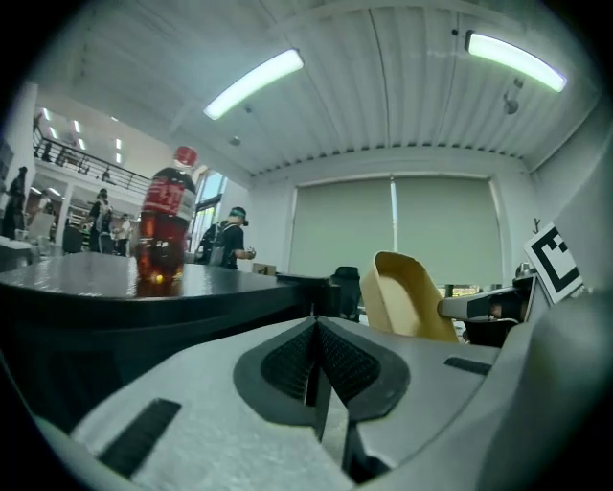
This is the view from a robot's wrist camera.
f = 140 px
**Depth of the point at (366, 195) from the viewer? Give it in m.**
2.171

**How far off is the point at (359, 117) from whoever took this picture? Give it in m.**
1.418

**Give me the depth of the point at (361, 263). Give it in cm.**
204.6

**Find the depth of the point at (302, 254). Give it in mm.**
2501

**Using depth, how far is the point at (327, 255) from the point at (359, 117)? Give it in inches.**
79.2

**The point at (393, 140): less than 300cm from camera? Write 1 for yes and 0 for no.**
1

